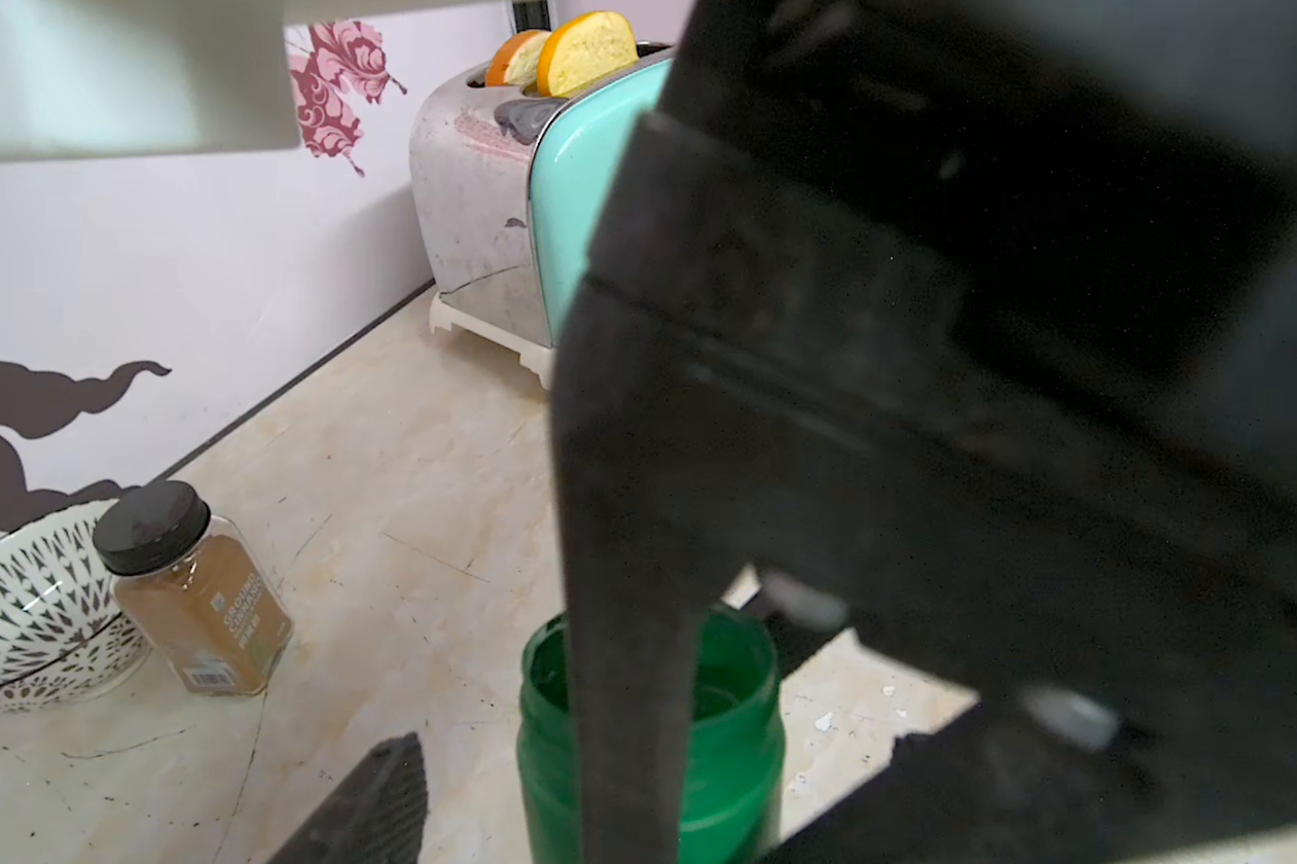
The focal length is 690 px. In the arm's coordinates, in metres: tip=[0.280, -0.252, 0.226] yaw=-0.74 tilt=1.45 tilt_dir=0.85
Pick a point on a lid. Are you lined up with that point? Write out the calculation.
Lid: at (148, 530)
Going straight down, the gripper lands at: (647, 775)
Gap right in the picture ≈ -0.234 m
Gap up in the picture ≈ 0.169 m
Picture right, in the arm's axes = (cos(yaw), sin(yaw)) = (cos(-0.74), sin(-0.74)) = (0.738, -0.674)
Picture up, in the arm's axes = (-sin(yaw), cos(yaw)) = (0.674, 0.738)
Move = gap right · picture right + gap up · picture up = -0.234 · (0.738, -0.674) + 0.169 · (0.674, 0.738) = (-0.059, 0.282) m
Goal = tip + move = (0.280, -0.252) + (-0.059, 0.282) = (0.221, 0.030) m
Distance to move = √((-0.059)² + 0.282²) = 0.288 m
Lined up (within 0.02 m)? 0.288 ≥ 0.02, so no
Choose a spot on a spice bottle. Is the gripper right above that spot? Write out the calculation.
Spice bottle: at (196, 599)
Going straight down, the gripper lands at: (647, 775)
Gap right in the picture ≈ -0.222 m
Gap up in the picture ≈ 0.159 m
Picture right, in the arm's axes = (cos(yaw), sin(yaw)) = (cos(-0.74), sin(-0.74)) = (0.738, -0.674)
Picture up, in the arm's axes = (-sin(yaw), cos(yaw)) = (0.674, 0.738)
Move = gap right · picture right + gap up · picture up = -0.222 · (0.738, -0.674) + 0.159 · (0.674, 0.738) = (-0.057, 0.267) m
Goal = tip + move = (0.280, -0.252) + (-0.057, 0.267) = (0.223, 0.015) m
Distance to move = √((-0.057)² + 0.267²) = 0.273 m
Lined up (within 0.02 m)? 0.273 ≥ 0.02, so no
